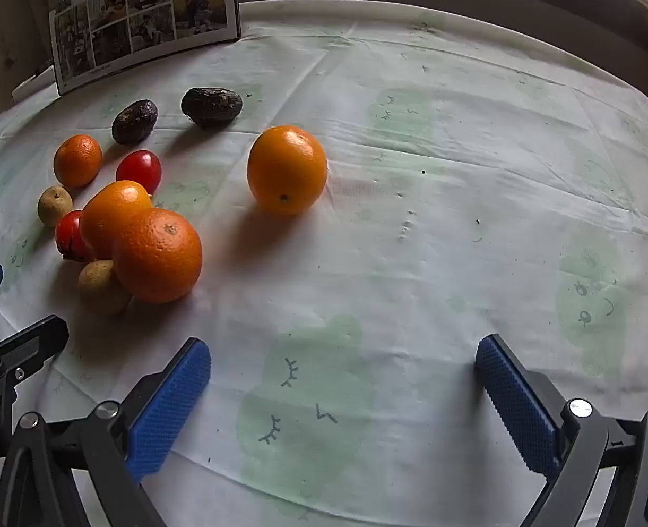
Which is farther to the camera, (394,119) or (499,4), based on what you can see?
(499,4)

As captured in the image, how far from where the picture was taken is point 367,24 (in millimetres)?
313

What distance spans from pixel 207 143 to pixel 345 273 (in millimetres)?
130

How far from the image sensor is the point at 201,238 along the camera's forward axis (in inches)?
5.79

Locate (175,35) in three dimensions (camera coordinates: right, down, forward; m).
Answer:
(-0.188, -0.273, 0.297)

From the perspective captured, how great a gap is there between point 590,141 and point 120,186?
31.8 cm

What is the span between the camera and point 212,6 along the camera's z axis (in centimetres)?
28.0

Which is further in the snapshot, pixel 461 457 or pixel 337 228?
pixel 337 228

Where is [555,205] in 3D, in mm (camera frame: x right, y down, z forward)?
(128, -31, 146)

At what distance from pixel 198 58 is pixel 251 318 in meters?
0.312

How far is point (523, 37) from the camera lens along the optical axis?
0.280 metres

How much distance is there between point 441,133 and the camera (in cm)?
18.3

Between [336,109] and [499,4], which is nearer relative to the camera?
[336,109]

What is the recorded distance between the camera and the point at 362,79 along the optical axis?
0.226 m

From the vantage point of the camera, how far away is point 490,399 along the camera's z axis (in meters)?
0.098

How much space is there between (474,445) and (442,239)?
0.286 ft

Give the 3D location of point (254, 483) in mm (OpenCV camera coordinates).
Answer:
(-24, 74, 89)

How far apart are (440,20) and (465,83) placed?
16.4cm

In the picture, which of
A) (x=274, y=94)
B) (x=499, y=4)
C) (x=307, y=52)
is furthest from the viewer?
(x=499, y=4)

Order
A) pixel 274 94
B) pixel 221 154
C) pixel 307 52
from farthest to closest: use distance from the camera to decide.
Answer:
pixel 307 52 → pixel 274 94 → pixel 221 154

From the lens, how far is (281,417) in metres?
0.102

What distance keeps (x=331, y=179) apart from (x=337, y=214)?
24 millimetres

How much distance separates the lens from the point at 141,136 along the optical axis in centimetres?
19.8
